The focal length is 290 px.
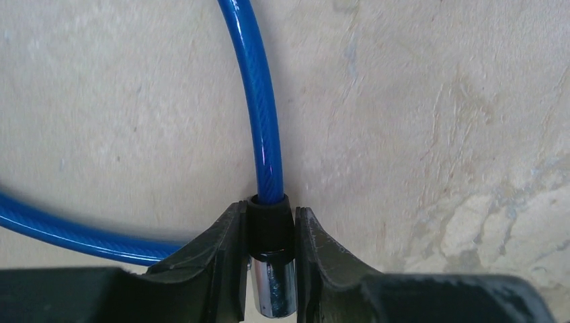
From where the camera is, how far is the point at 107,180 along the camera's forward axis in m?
0.146

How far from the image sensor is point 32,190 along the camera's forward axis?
144 mm

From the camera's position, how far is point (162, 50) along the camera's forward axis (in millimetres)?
130

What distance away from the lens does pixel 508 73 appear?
149mm

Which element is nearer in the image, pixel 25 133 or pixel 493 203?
pixel 25 133

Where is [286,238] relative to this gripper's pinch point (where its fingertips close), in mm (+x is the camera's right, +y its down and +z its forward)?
(6, 10, -17)

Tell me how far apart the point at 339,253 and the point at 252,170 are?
0.079 metres

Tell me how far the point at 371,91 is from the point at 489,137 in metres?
0.075

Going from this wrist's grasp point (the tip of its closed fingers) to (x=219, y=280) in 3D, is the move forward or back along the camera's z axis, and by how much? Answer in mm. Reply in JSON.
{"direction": "back", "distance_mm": 73}

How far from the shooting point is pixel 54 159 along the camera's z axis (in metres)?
0.140

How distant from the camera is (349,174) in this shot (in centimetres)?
15.8

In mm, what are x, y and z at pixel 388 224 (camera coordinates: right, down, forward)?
(58, 36, 170)

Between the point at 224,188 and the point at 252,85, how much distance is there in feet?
0.195

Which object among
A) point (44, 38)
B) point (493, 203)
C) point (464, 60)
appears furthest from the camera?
point (493, 203)

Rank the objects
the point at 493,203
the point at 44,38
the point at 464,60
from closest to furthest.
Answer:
the point at 44,38 → the point at 464,60 → the point at 493,203

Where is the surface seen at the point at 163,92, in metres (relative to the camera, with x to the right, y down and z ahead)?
(-0.059, -0.033, 0.136)

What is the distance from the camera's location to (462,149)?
6.29 inches

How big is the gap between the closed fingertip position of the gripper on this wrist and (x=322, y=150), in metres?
0.040

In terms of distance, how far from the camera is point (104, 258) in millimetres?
153

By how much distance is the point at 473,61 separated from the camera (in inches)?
5.72

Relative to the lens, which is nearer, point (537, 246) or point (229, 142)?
point (229, 142)

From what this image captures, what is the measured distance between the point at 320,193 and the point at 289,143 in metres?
0.033

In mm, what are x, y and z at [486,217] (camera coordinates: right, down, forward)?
(121, 33, 175)

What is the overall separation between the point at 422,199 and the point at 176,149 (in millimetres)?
138

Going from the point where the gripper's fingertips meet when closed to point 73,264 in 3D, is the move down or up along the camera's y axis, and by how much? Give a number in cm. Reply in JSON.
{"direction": "down", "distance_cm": 3.2}

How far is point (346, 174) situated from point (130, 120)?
112 millimetres

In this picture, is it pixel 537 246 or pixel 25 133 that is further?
pixel 537 246
